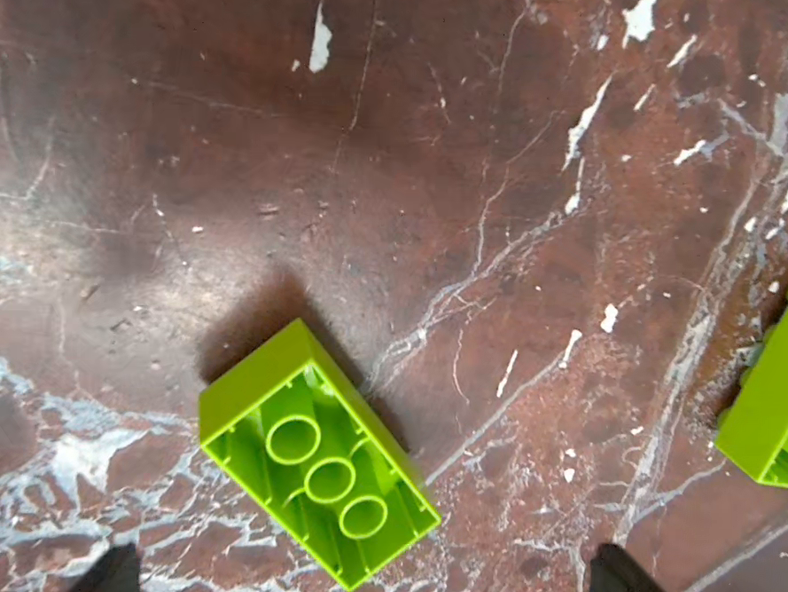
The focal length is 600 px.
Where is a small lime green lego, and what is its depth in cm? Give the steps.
Position in the image: (289, 429)
Opposite edges: (237, 364), (389, 561)
Span in pixels = √((389 − 237)² + (561 − 364)²) = 249 px
Physical span ≈ 6.7 cm
Distance from the camera = focal length × physical span ÷ span in pixels = 600 × 6.7 ÷ 249 = 16.1 cm
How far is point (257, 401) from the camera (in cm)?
13.3
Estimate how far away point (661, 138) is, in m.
0.167
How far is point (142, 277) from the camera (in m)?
0.141
